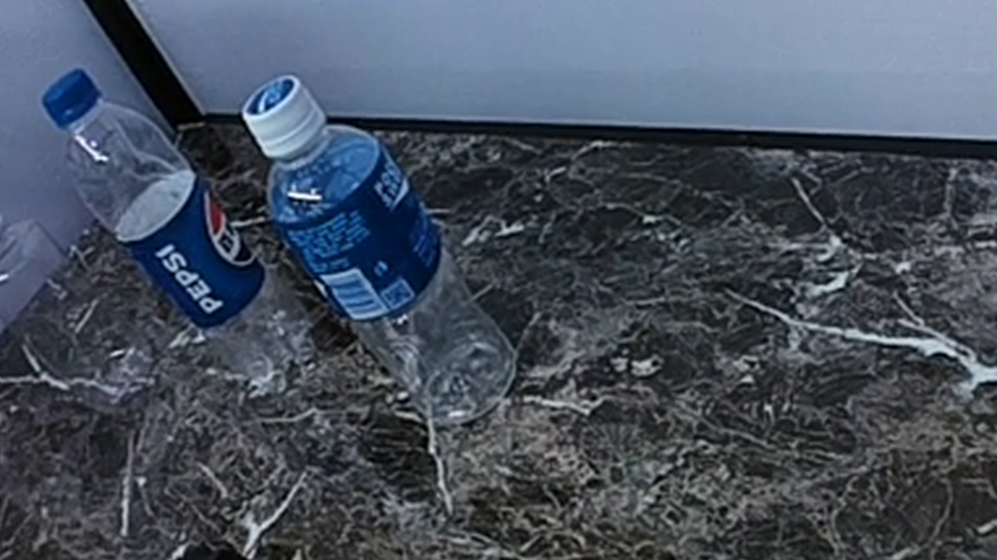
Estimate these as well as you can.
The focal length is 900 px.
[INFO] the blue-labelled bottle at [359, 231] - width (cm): 6.0
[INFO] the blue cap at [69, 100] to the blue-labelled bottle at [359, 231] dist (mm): 190
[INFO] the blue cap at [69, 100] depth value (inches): 16.1
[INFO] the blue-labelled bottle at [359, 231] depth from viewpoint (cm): 38.1
